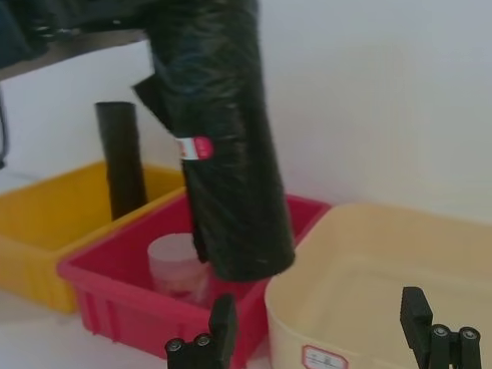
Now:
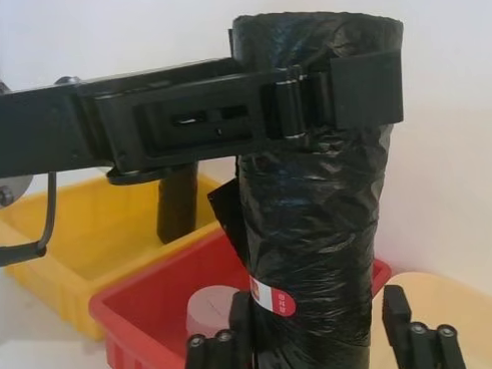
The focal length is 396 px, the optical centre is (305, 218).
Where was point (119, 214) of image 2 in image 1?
[73, 212]
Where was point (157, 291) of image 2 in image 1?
[120, 256]
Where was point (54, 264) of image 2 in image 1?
[16, 244]
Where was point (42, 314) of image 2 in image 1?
[12, 301]
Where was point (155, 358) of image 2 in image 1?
[126, 294]
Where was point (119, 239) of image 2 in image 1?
[77, 233]
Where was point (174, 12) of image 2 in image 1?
hidden
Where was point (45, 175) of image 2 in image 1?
out of view
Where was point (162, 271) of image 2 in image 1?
[121, 236]
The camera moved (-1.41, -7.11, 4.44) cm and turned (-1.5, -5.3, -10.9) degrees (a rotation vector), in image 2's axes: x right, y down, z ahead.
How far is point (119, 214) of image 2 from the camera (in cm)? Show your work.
Match in image 1: (73, 212)
Lens distortion: small
Corrected for the turn = (73, 212) rotated by (1.5, 5.3, 10.9) degrees = (125, 164)
Disparity in y = 164 - 214 = -50 px
Pixels from centre = 164 - 218 = -54 px
Depth = (focal length * move down - pixels from centre * move ahead) / disparity = (396 * (-7.11) - (-54) * 4.44) / (-50) = (-2815.56 - (-239.76)) / (-50) = -2575.8 / (-50) = 51.5 cm
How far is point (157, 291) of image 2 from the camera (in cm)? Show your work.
Match in image 1: (120, 256)
Lens distortion: small
Corrected for the turn = (120, 256) rotated by (1.5, 5.3, 10.9) degrees = (160, 214)
Disparity in y = 214 - 291 = -77 px
Pixels from centre = 214 - 218 = -4 px
Depth = (focal length * move down - pixels from centre * move ahead) / disparity = (396 * (-7.11) - (-4) * 4.44) / (-77) = (-2815.56 - (-17.76)) / (-77) = -2797.8 / (-77) = 36.3 cm
